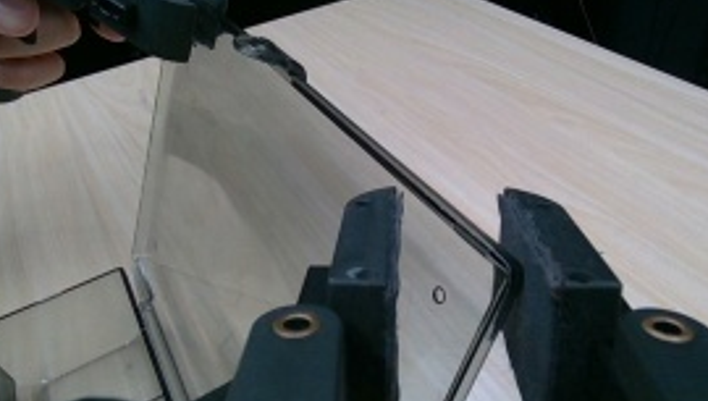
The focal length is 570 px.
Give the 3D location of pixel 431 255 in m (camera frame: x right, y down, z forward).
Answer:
(0.013, 0.009, 0.094)

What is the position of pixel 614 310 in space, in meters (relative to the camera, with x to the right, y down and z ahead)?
(0.032, 0.014, 0.068)

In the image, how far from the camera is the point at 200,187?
214 mm

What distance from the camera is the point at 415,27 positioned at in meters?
0.544

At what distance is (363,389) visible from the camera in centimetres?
7.2

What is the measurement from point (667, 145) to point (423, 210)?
32.8cm

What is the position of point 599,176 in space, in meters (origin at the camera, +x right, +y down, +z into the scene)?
(0.152, -0.015, 0.342)

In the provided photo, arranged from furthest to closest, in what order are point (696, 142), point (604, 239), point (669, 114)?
point (669, 114) → point (696, 142) → point (604, 239)

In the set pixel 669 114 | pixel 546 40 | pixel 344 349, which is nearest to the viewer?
pixel 344 349

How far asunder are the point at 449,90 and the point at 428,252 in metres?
0.366

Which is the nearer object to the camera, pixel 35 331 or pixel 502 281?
pixel 502 281

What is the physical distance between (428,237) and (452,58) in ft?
1.366

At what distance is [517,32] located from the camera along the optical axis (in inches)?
20.19

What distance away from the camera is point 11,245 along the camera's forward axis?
352mm

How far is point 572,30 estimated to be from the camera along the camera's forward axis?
1.317m

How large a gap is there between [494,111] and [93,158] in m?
0.291

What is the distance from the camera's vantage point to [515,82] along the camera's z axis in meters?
0.442

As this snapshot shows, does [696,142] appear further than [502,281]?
Yes

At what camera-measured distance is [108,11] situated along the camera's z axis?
0.201 m

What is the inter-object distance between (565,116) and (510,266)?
0.349 meters

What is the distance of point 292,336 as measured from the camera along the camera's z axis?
0.211ft

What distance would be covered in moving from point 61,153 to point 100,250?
0.129m

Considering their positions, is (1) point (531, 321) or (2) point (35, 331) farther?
(2) point (35, 331)
